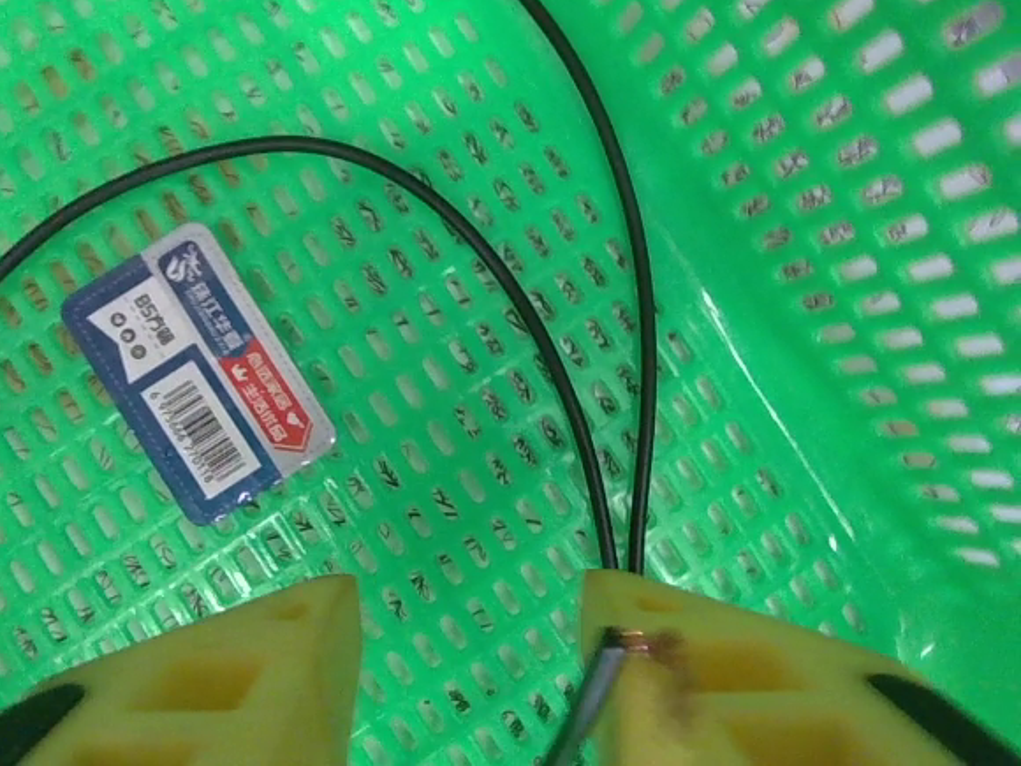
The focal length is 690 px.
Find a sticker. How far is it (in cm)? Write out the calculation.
Pixel: (169, 330)
Opposite edges: (127, 260), (269, 487)
Size in the image = √((269 − 127)² + (487 − 260)²) = 268 px
True size ≈ 5.4 cm
Distance = focal length × true size ÷ size in the image = 690 × 5.4 ÷ 268 = 13.9 cm
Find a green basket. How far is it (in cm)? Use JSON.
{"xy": [807, 80], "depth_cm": 10.7}
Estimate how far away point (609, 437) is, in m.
0.144
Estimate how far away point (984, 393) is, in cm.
11.1
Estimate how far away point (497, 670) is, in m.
0.142
